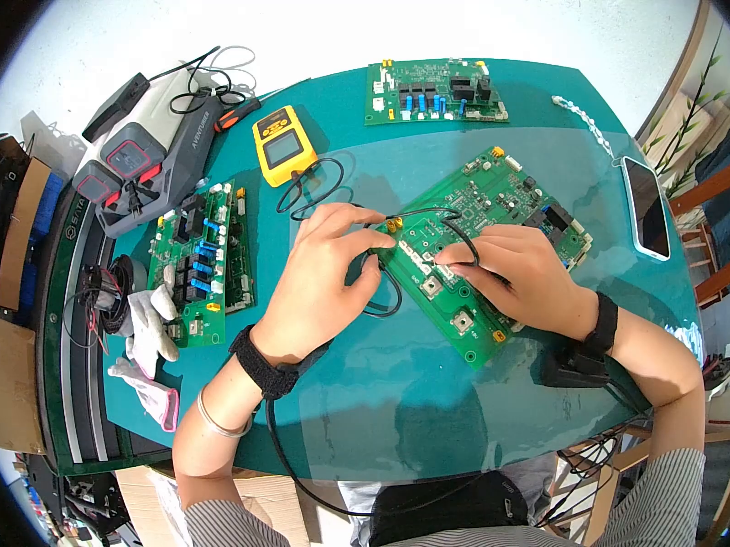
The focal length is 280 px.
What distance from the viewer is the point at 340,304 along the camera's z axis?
0.684 feet

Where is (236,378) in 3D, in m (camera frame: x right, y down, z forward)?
(-0.104, 0.083, 0.196)

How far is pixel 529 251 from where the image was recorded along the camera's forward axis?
0.173 m

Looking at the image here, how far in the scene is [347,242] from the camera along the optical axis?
0.696ft

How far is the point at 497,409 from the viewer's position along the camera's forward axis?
22.0 centimetres

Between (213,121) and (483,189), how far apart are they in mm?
463

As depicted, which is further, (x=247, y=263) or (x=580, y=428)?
(x=247, y=263)

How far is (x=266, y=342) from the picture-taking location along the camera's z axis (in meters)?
0.197

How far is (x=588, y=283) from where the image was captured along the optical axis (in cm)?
23.5

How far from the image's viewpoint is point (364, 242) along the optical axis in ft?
0.741

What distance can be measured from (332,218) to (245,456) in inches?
10.81

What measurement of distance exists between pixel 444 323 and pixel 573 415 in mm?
175

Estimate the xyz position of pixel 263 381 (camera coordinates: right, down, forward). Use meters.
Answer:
(-0.075, 0.079, 0.186)

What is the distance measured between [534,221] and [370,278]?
170 mm

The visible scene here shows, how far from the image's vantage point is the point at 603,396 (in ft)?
0.632

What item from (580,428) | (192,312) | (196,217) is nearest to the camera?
(580,428)

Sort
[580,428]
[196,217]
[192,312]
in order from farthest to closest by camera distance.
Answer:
[196,217] → [192,312] → [580,428]

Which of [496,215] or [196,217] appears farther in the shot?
[196,217]

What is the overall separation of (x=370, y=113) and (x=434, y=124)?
3.69 inches

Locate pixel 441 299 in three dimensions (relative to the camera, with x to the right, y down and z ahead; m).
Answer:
(0.073, 0.025, 0.260)

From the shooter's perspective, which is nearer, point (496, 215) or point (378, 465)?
point (378, 465)

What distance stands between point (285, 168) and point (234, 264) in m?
0.131

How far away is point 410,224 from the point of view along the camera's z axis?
0.289 m
